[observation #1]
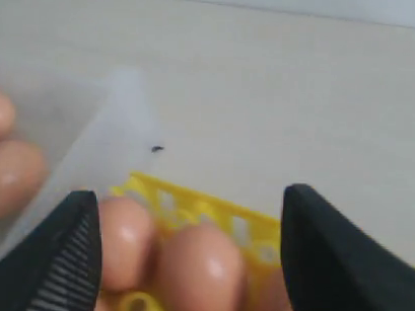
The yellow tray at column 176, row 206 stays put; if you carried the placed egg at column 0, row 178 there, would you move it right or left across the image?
Right

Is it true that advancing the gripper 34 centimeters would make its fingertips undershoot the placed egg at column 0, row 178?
No

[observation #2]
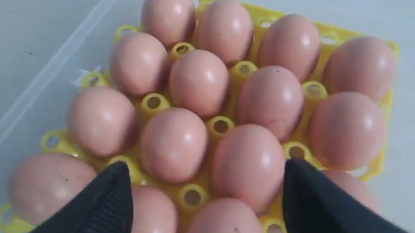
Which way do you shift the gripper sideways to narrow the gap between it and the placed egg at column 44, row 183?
Left

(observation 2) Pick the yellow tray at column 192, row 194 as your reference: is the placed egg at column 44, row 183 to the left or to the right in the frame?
Left

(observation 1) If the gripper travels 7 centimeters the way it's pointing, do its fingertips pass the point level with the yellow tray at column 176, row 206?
No

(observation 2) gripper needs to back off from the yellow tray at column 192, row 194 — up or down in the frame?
Up

